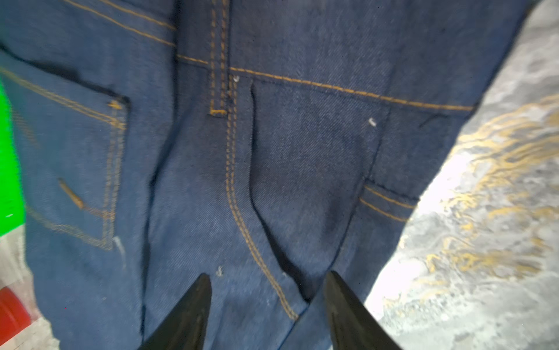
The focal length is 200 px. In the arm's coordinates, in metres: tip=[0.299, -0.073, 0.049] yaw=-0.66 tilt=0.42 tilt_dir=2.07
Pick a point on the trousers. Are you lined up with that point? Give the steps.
Trousers: pixel (233, 137)
Spot straight below the gripper: (280, 249)
Error right in the picture ≈ -0.028 m
Error up in the picture ≈ 0.061 m
Picture right, in the arm's axes = (cos(yaw), sin(yaw)) = (cos(-0.66), sin(-0.66)) = (0.790, -0.613)
Picture up, in the arm's axes = (-sin(yaw), cos(yaw)) = (0.613, 0.790)
Move = error right * picture right + error up * picture up = -0.028 * (0.790, -0.613) + 0.061 * (0.613, 0.790) = (0.015, 0.065) m
Target = tip + move = (0.299, -0.073) + (0.015, 0.065) = (0.314, -0.008) m
Length of the move = sqrt(0.015^2 + 0.065^2) = 0.067 m
Lined up (within 0.02 m)? 0.067 >= 0.02, so no
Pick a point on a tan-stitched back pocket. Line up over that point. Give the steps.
Tan-stitched back pocket: pixel (68, 120)
Spot straight below the gripper: (280, 249)
Error right in the picture ≈ -0.129 m
Error up in the picture ≈ 0.068 m
Picture right, in the arm's axes = (cos(yaw), sin(yaw)) = (cos(-0.66), sin(-0.66)) = (0.790, -0.613)
Picture up, in the arm's axes = (-sin(yaw), cos(yaw)) = (0.613, 0.790)
Move = error right * picture right + error up * picture up = -0.129 * (0.790, -0.613) + 0.068 * (0.613, 0.790) = (-0.060, 0.133) m
Target = tip + move = (0.299, -0.073) + (-0.060, 0.133) = (0.239, 0.060) m
Length of the move = sqrt((-0.060)^2 + 0.133^2) = 0.146 m
Already lined up (within 0.02 m)? 0.146 >= 0.02, so no
